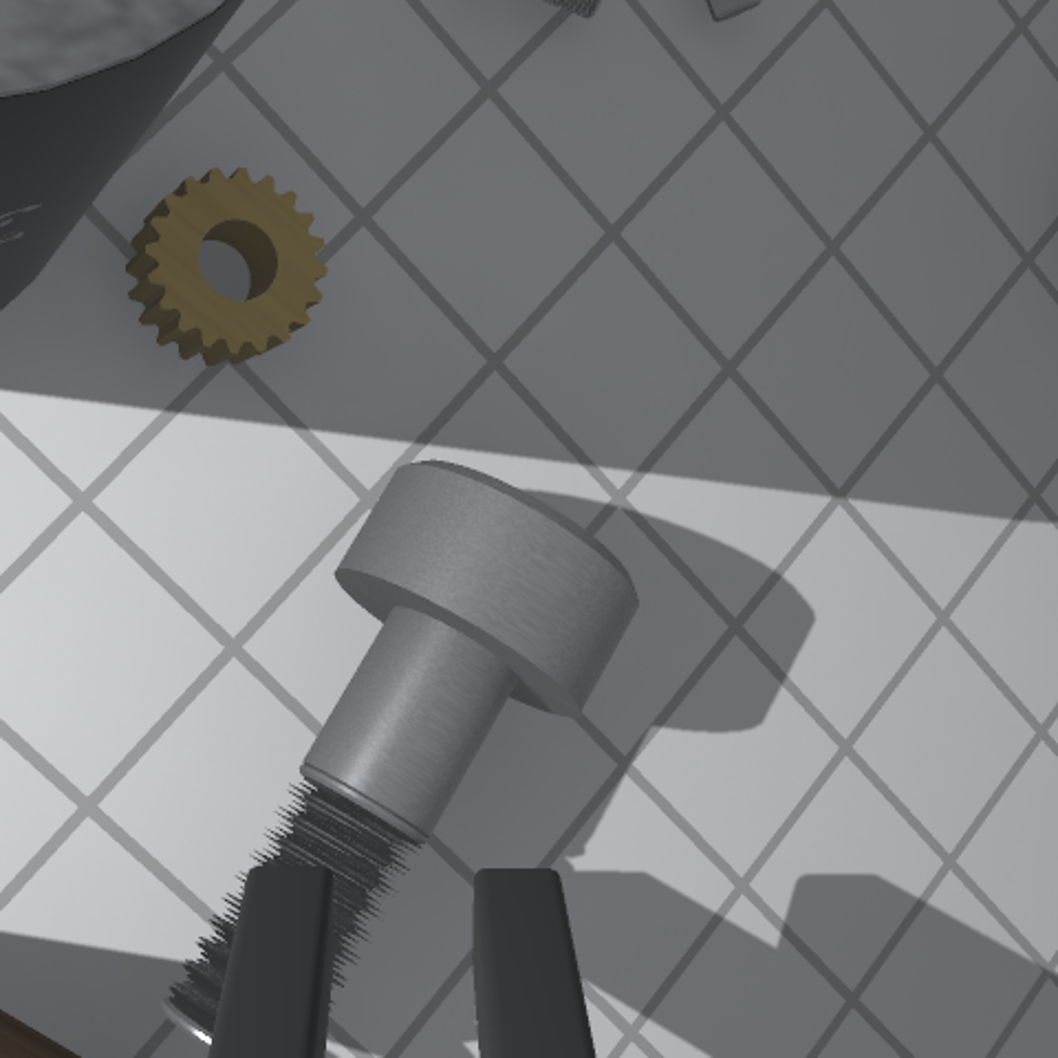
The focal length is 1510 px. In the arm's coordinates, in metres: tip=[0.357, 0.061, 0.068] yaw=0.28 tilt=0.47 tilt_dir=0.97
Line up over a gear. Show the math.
Gear: at (265, 256)
Spot straight below the gripper: (340, 877)
Offset right in the image ≈ -0.007 m
Offset up in the image ≈ 0.082 m
Image right, in the arm's axes = (cos(yaw), sin(yaw)) = (cos(0.28), sin(0.28)) = (0.961, 0.276)
Image up, in the arm's axes = (-sin(yaw), cos(yaw)) = (-0.276, 0.961)
Move = offset right * image right + offset up * image up = -0.007 * (0.961, 0.276) + 0.082 * (-0.276, 0.961) = (-0.029, 0.077) m
Target = tip + move = (0.357, 0.061) + (-0.029, 0.077) = (0.328, 0.138) m
Distance to move = sqrt((-0.029)^2 + 0.077^2) = 0.082 m
Lined up before the move (within 0.02 m)? 0.082 >= 0.02, so no
